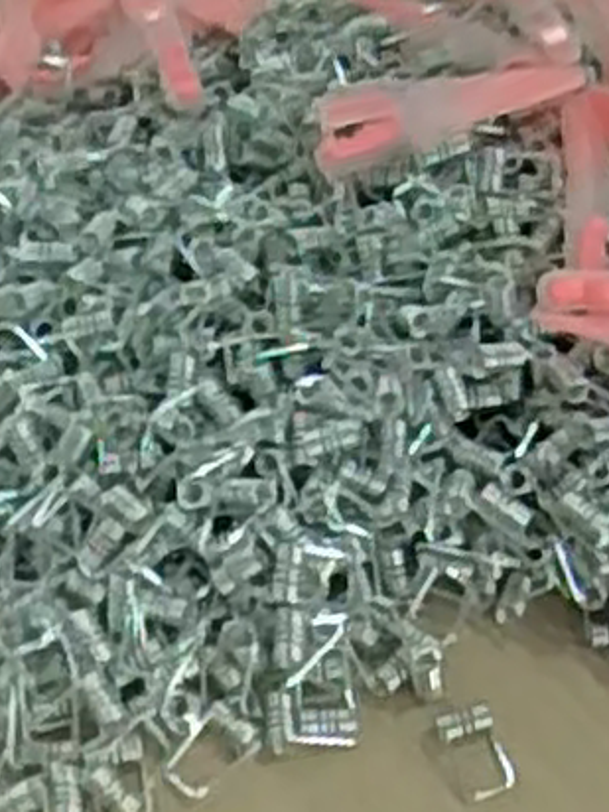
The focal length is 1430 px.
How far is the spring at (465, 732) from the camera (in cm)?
34.7
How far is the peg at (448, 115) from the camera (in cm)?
41.5
